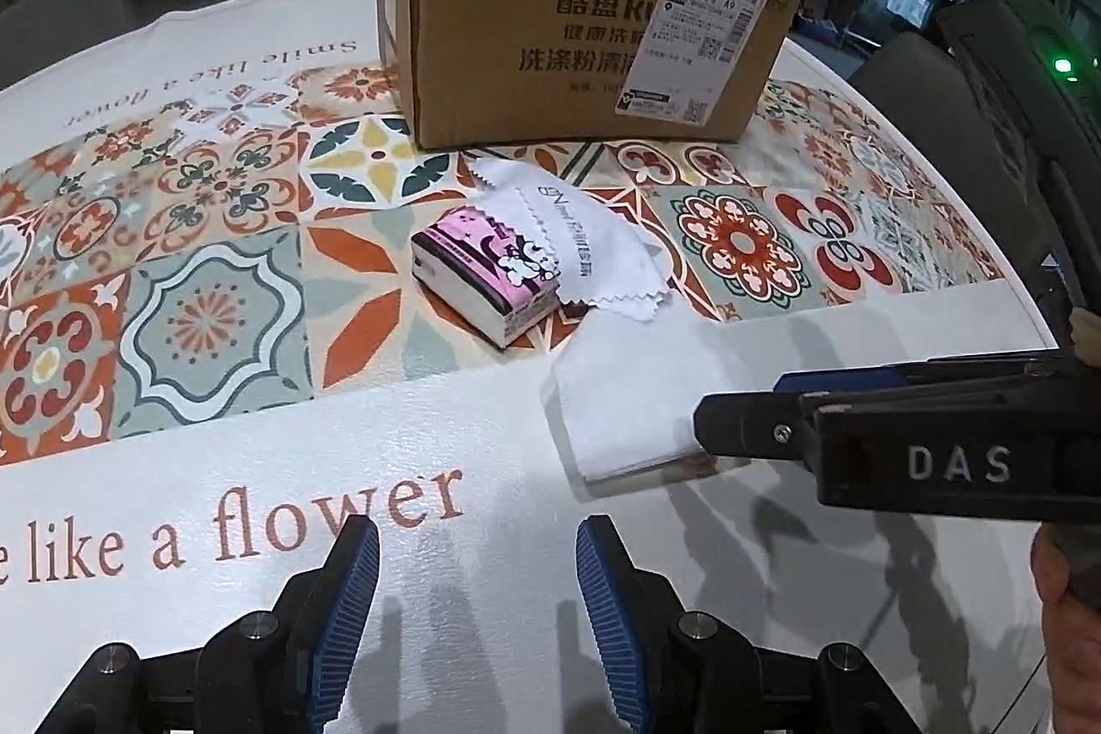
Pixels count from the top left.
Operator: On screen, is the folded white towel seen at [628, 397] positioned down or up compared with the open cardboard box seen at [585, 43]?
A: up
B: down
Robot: B: down
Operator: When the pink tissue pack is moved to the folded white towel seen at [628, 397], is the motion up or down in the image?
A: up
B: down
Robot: B: down
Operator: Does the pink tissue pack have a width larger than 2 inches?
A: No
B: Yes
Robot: A: No
